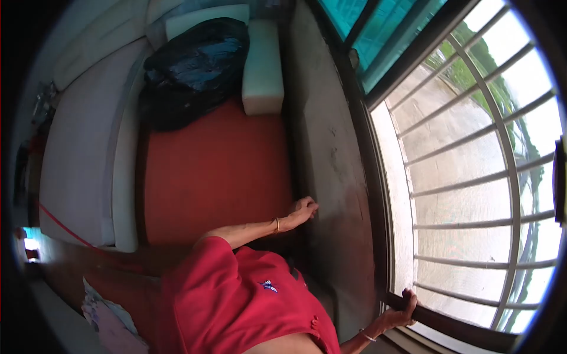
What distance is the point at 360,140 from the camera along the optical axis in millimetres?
509

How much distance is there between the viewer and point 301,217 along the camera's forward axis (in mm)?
494

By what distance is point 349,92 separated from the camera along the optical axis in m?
0.529

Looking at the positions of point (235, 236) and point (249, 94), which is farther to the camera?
point (249, 94)

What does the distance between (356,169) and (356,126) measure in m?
0.135

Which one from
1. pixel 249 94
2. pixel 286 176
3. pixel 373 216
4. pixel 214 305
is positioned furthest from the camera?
pixel 286 176

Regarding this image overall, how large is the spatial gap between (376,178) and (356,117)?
0.198 meters

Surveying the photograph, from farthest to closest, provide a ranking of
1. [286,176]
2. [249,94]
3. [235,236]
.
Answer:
[286,176], [249,94], [235,236]

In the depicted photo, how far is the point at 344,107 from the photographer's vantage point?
580 mm

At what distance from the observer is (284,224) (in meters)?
0.470

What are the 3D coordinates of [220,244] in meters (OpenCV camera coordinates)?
(-0.124, 0.118, 0.305)

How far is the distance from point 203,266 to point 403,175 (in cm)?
64.8

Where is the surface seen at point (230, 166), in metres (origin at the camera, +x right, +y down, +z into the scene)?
(-0.322, -0.075, 0.968)

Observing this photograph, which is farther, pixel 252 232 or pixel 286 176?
pixel 286 176

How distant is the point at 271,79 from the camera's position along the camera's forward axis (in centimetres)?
84.6

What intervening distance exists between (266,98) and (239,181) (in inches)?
18.14

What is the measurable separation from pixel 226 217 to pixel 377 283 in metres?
0.746

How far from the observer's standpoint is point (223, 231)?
1.250 feet

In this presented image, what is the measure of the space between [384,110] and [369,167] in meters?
0.310

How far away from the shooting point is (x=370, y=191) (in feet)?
1.574

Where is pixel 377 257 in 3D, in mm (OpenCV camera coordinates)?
(252, 218, 445)

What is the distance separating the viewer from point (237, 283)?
0.217 meters

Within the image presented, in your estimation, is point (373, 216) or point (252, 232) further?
point (373, 216)
